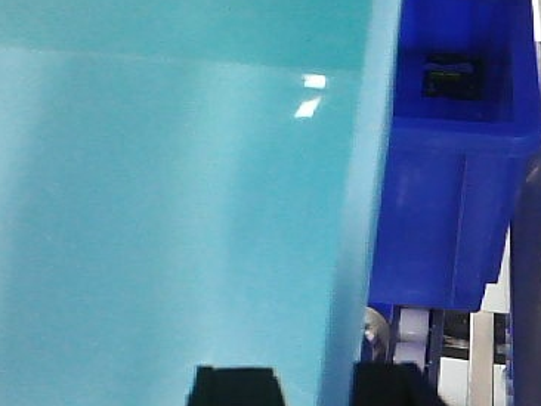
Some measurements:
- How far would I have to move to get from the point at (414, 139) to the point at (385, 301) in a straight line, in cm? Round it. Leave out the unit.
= 16
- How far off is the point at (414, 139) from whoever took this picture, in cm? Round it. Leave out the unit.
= 45
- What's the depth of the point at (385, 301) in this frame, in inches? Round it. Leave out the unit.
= 22
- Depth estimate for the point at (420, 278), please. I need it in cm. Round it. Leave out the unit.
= 54
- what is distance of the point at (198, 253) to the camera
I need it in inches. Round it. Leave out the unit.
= 9
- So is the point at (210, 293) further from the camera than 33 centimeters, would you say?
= No
